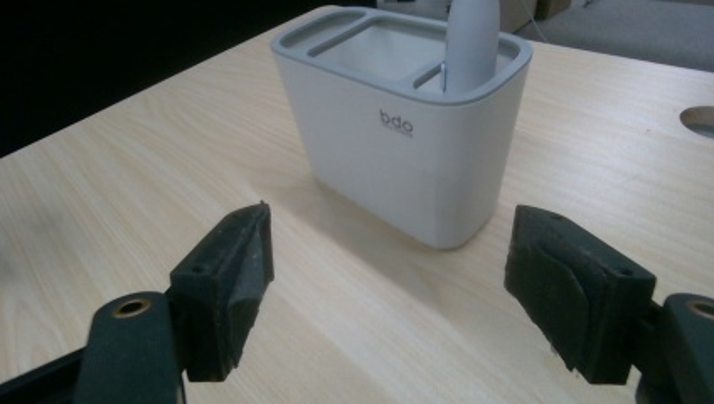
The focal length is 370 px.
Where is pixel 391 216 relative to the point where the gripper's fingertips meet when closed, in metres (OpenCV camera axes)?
(0.014, 0.003, 0.130)

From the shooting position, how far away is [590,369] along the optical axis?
7.0 centimetres

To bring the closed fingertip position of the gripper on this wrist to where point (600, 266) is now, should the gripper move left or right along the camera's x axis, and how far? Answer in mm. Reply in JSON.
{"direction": "right", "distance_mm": 37}

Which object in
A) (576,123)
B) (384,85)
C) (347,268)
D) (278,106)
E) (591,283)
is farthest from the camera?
(278,106)

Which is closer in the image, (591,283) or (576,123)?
(591,283)

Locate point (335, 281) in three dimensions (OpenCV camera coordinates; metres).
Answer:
(-0.013, 0.051, 0.232)

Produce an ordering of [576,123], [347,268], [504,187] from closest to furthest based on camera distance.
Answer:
1. [347,268]
2. [504,187]
3. [576,123]

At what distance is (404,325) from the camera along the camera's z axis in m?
0.207

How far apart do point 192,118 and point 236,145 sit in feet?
0.290

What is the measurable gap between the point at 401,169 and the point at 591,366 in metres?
0.140

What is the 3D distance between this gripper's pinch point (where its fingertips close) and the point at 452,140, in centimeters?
7.4

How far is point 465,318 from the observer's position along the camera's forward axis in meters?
0.205

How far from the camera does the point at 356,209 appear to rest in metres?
0.272

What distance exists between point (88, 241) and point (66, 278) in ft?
0.109

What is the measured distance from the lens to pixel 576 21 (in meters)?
1.767

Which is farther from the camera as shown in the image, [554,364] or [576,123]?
[576,123]

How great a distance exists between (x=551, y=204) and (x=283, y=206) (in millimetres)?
194

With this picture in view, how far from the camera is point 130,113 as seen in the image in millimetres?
425

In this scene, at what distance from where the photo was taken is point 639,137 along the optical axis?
0.938 feet

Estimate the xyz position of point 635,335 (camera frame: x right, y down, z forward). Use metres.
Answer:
(0.051, 0.025, 0.067)

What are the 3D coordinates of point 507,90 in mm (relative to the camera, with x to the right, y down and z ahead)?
(69, -51, 165)

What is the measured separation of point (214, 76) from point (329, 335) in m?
0.384

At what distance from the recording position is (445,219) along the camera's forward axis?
21.0 cm

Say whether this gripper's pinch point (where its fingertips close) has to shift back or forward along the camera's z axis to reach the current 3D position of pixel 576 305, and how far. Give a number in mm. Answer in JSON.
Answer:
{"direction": "back", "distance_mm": 40}

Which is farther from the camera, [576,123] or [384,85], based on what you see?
[576,123]

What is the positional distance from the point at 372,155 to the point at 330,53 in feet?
0.233

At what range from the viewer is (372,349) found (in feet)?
0.657
